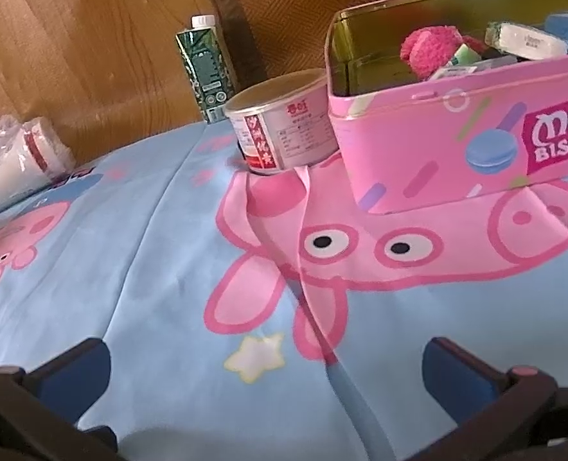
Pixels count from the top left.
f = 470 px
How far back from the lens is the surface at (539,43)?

275 mm

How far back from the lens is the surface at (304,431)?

161 mm

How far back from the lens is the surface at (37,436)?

63 mm

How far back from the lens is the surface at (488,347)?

161 mm

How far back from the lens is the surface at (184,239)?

298 mm

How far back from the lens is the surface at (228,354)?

205 mm

